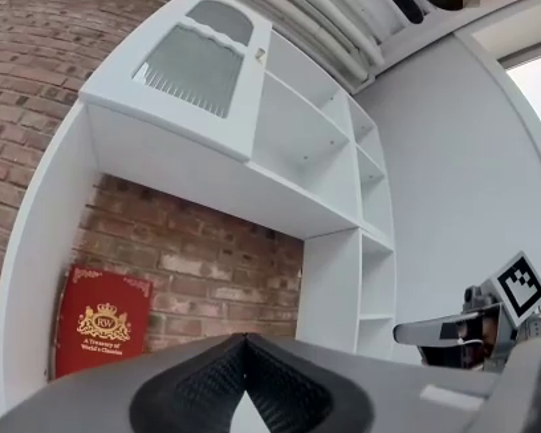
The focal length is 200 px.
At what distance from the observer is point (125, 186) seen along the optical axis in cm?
48.2

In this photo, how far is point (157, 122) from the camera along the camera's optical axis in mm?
272

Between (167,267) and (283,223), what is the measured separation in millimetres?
374

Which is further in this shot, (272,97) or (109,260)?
(272,97)

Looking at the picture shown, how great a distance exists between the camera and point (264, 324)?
0.658 metres

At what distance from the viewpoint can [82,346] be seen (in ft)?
0.783

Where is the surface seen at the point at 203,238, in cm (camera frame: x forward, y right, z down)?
(59.8, -20.9, 6.7)

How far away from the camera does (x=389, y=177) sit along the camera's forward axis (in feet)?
4.172

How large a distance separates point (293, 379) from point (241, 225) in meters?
0.647

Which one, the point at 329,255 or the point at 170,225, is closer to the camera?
the point at 170,225

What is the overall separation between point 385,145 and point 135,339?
1.718 meters

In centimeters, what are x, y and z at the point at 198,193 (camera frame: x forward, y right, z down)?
(49.1, -18.3, -6.2)

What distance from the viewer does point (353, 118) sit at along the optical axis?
37.81 inches

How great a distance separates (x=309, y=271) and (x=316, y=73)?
2.644 feet

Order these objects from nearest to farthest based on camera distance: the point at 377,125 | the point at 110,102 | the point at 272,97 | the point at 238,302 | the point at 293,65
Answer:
the point at 110,102, the point at 272,97, the point at 238,302, the point at 293,65, the point at 377,125

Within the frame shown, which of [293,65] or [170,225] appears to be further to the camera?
[293,65]

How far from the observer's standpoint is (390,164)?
129.2 centimetres

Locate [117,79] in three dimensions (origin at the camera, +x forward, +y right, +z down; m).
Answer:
(0.233, -0.233, -0.227)

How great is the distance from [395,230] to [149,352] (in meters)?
1.335

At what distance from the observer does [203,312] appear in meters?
0.537

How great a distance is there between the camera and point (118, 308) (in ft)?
0.997

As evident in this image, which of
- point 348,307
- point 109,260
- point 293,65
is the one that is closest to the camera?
point 109,260

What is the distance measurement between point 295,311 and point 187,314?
1.441 feet
